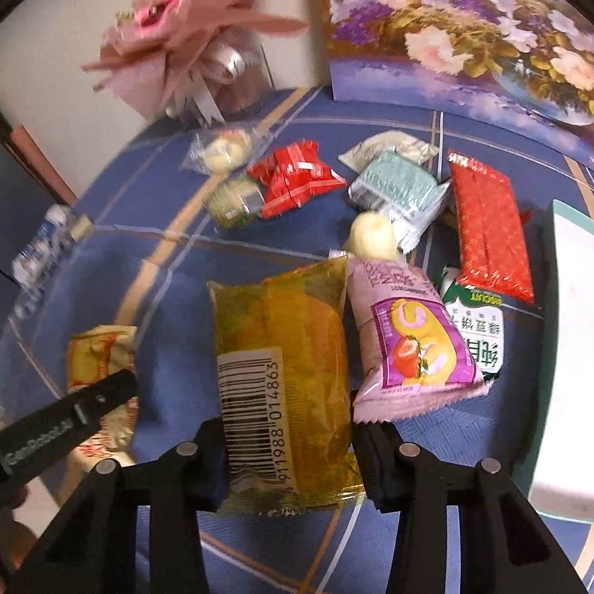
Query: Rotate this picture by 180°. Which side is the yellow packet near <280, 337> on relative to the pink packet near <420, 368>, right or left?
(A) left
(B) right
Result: (B)
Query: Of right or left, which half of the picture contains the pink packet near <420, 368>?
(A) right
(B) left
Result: (A)
